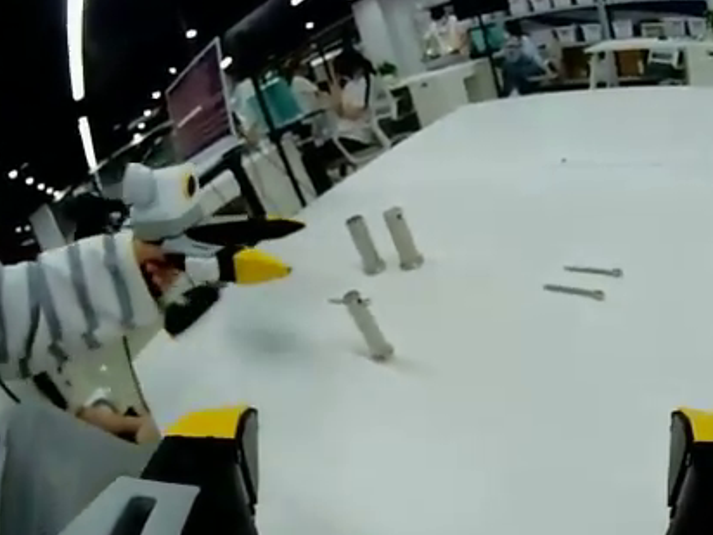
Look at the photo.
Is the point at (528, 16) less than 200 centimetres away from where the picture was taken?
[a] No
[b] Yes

a

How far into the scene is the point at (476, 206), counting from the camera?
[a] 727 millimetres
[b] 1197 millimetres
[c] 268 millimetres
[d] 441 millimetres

d

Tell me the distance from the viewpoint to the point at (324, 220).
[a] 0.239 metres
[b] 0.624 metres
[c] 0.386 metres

b

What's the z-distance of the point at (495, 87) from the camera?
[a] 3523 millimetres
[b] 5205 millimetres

a

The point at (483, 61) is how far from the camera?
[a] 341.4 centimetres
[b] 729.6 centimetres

a

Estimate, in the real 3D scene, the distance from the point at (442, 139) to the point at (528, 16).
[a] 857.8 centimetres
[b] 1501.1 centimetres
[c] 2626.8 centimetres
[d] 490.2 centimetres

d

